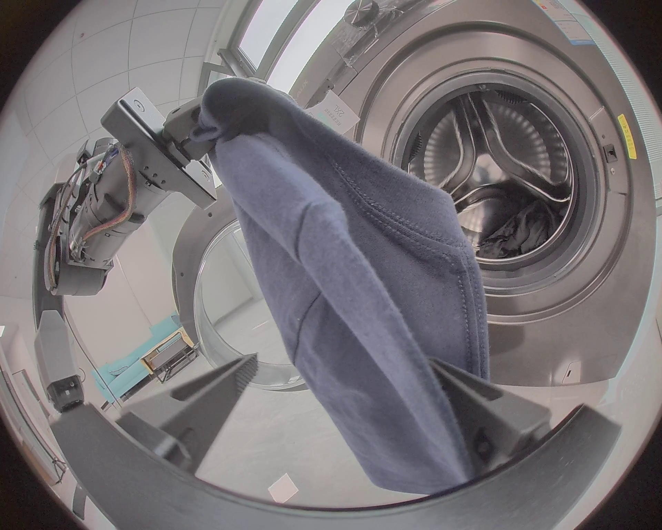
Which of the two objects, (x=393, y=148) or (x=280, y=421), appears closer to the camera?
(x=393, y=148)

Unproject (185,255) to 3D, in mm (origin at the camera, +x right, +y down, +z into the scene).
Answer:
(-273, -16, 276)

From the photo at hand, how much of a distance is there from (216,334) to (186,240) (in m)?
0.188

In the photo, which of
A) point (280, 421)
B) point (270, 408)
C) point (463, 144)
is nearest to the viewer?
point (463, 144)

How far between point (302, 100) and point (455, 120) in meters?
0.392

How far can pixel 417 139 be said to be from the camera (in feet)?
0.780

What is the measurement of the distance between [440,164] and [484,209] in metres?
0.181

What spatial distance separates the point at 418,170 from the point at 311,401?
35.23 inches

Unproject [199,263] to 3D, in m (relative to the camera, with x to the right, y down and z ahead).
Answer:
(-0.242, -0.001, 0.283)

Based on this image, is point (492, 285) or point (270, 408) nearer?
point (492, 285)

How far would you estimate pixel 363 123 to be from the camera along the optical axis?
0.811ft

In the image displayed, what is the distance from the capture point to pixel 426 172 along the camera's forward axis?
47.4cm

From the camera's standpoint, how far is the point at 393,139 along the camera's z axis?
23.4 cm

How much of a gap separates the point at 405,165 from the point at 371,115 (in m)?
0.099

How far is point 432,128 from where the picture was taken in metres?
0.389

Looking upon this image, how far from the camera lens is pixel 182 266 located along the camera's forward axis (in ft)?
0.911

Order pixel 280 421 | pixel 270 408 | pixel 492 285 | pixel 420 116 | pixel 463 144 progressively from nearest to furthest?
1. pixel 420 116
2. pixel 492 285
3. pixel 463 144
4. pixel 280 421
5. pixel 270 408

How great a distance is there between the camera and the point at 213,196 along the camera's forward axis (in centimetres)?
13.6

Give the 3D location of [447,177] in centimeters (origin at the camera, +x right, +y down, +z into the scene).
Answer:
(33.2, -24.9, 42.9)

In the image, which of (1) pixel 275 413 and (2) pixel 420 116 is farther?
(1) pixel 275 413

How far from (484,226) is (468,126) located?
28.0 centimetres

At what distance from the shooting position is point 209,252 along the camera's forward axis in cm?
28.5

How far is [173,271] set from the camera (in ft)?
0.912
